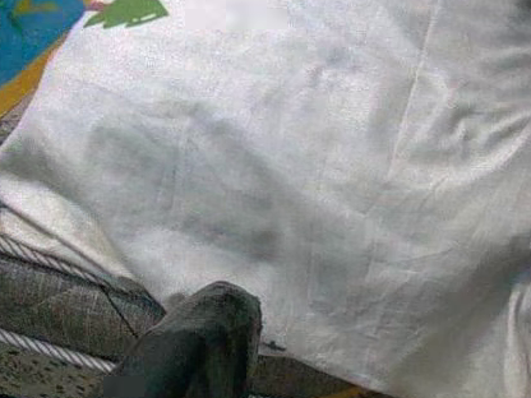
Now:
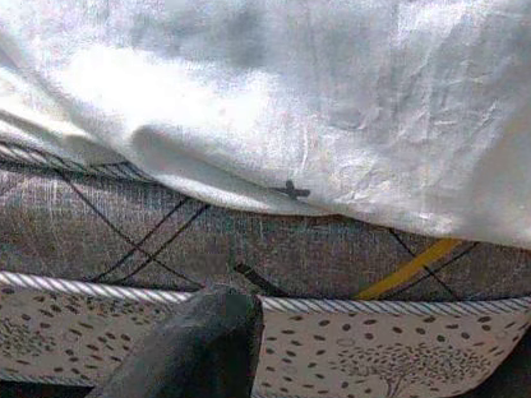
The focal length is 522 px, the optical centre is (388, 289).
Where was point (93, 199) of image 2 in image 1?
[122, 309]
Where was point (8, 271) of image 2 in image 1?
[39, 340]
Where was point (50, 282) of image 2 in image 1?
[68, 353]
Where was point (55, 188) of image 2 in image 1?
[96, 297]
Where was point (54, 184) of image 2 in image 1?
[95, 294]
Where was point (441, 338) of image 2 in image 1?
out of view
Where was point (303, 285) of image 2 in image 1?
[265, 388]
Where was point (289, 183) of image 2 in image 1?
[272, 342]
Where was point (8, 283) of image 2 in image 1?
[35, 348]
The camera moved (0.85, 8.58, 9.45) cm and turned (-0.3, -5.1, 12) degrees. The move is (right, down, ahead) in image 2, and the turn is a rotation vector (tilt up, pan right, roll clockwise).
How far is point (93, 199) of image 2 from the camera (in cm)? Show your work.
Match in image 1: (122, 309)
Lens distortion: small
With the camera's turn undone = (122, 309) rotated by (0.3, 5.1, -12) degrees = (187, 354)
Shift in y = 354 - 199 = 155 px
Pixels from centre = 354 - 289 = 65 px
Depth = (focal length * move down - pixels from centre * move ahead) / shift = (522 * 8.58 - 65 * 9.45) / 155 = (4478.76 - 614.25) / 155 = 3864.51 / 155 = 24.9 cm
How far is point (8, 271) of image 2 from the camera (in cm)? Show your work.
Match in image 1: (39, 340)
Lens distortion: small
With the camera's turn undone = (39, 340) rotated by (0.3, 5.1, -12) degrees = (119, 398)
Shift in y = 398 - 271 = 127 px
Pixels from centre = 398 - 289 = 109 px
Depth = (focal length * move down - pixels from centre * move ahead) / shift = (522 * 8.58 - 109 * 9.45) / 127 = (4478.76 - 1030.05) / 127 = 3448.71 / 127 = 27.2 cm
